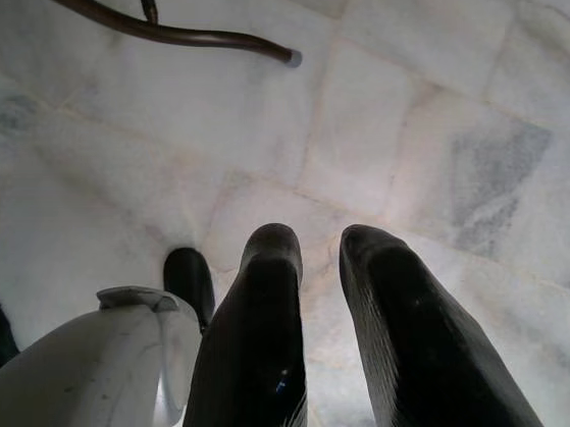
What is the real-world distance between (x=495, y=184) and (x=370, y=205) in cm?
22.1

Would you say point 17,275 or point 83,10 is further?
point 17,275

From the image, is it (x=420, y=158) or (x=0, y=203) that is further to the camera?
(x=420, y=158)

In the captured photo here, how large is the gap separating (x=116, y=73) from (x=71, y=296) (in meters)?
0.34

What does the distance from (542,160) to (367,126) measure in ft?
1.04

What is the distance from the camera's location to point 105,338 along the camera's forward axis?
0.21 m

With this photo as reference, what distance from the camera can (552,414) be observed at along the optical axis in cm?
69.9

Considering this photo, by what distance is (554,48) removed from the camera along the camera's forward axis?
718 millimetres

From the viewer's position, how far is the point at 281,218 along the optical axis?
650mm

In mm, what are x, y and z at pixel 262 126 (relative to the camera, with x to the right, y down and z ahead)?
(-35, -135, 639)

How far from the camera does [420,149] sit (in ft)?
2.25

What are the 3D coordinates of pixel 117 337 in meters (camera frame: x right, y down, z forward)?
(-0.089, 0.066, 0.217)

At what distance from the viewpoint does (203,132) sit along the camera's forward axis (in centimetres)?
62.7

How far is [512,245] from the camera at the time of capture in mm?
701

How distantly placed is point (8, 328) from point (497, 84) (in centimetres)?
85.7

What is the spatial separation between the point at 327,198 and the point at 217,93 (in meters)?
0.24

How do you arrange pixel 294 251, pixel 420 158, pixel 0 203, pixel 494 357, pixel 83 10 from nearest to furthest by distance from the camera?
1. pixel 494 357
2. pixel 294 251
3. pixel 83 10
4. pixel 0 203
5. pixel 420 158

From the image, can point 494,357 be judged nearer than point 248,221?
Yes

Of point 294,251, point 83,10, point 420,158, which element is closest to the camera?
point 294,251

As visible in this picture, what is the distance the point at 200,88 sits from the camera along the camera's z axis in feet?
2.05

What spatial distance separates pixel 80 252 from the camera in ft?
2.00

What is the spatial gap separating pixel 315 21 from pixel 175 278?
1.496ft

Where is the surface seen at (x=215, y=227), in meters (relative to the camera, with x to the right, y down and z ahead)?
(-0.108, 0.022, 0.638)
